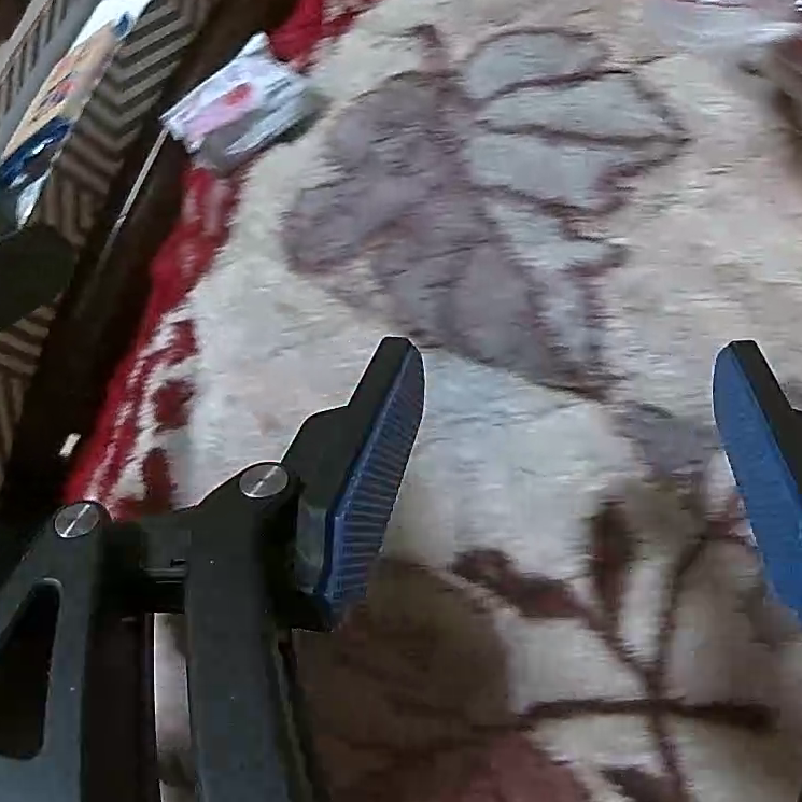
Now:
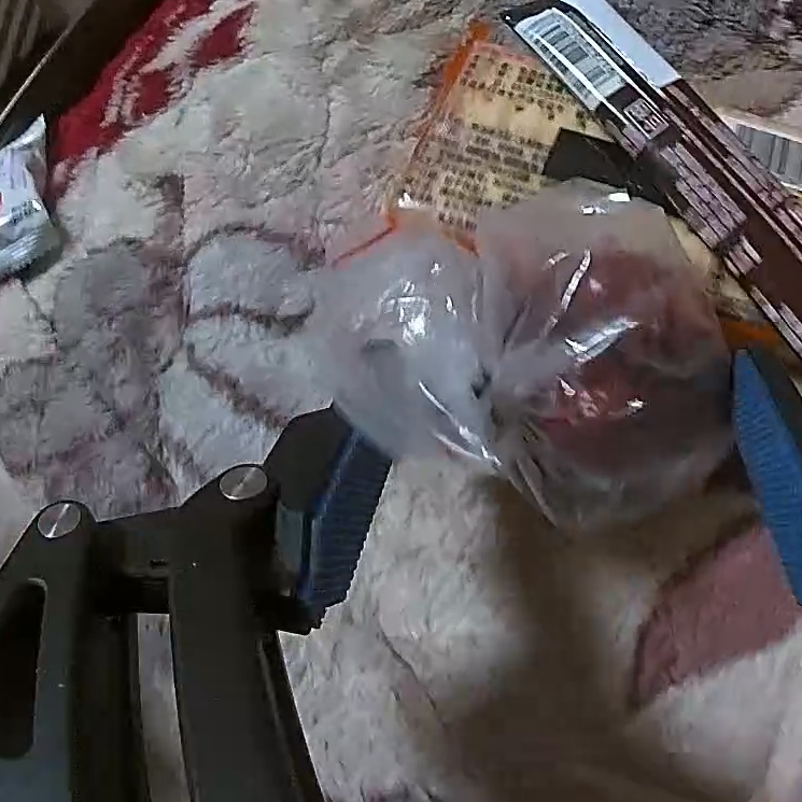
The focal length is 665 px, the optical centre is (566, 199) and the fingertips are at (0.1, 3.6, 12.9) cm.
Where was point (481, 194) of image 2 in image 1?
out of view
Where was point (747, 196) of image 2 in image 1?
out of view
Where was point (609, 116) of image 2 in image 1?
out of view
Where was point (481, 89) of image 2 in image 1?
out of view
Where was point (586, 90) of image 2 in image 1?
out of view
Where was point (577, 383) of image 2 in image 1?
out of view
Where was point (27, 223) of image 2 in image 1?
[286, 93]
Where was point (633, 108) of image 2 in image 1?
out of view
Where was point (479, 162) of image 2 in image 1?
out of view
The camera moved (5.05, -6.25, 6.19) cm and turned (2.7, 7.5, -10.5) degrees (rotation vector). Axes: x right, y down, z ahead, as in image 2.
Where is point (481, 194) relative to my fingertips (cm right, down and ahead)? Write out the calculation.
In image 1: out of view, so can't triangulate
Estimated depth ≈ 14.7 cm
Right of the camera = (x - centre x) · depth / focal length = (481 - 566) · 14.7 / 665 = -1.9 cm
Down from the camera = (y - centre y) · depth / focal length = (194 - 199) · 14.7 / 665 = -0.1 cm
Offset = (right, down, depth) - fingertips = (-1.9, -0.1, 14.7) - (0.1, 3.6, 12.9) = (-2.0, -3.7, 1.8) cm
If I closed now, would that point be between the fingertips? no
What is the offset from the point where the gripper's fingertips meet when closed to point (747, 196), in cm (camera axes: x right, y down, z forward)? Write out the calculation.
In image 1: out of view, so can't triangulate
Estimated depth ≈ 13.7 cm
Right of the camera = (x - centre x) · depth / focal length = (747 - 566) · 13.7 / 665 = 3.7 cm
Down from the camera = (y - centre y) · depth / focal length = (196 - 199) · 13.7 / 665 = -0.1 cm
Offset = (right, down, depth) - fingertips = (3.7, -0.1, 13.7) - (0.1, 3.6, 12.9) = (3.6, -3.7, 0.8) cm
If I closed now, would that point be between the fingertips? no
